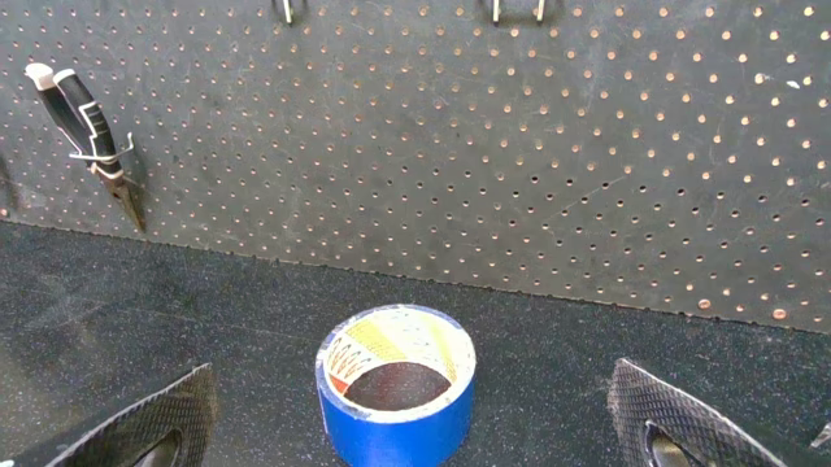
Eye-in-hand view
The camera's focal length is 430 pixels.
Counting items across the picture from one side, which side, left or right, should you count from for the black-handled pliers at 91,130 to be counted after the blue tape roll at 396,382?
right
Suppose I flip the picture like a mirror. Where does the black-handled pliers at 91,130 land relative to the blue tape roll at 396,382: left or right?
right
